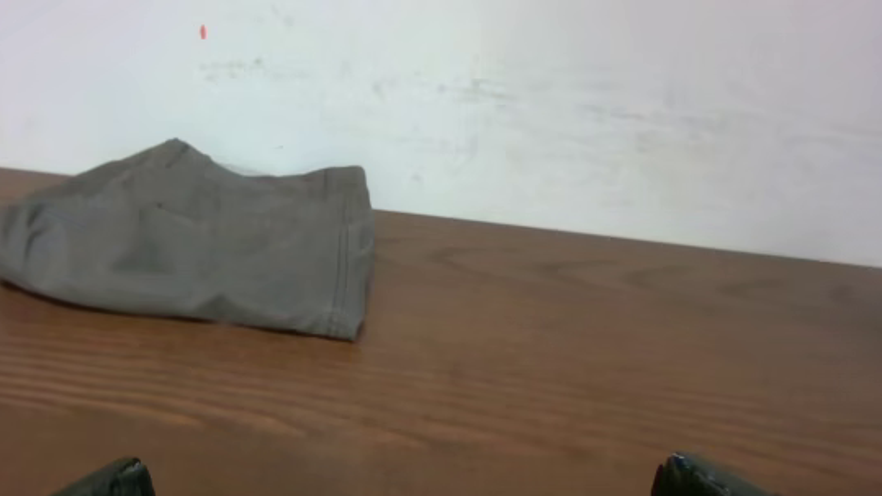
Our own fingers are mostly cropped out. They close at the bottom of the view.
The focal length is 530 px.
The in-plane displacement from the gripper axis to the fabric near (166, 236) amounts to 194 millimeters left and 74 millimeters down.
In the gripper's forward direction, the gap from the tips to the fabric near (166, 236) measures 337 millimeters.
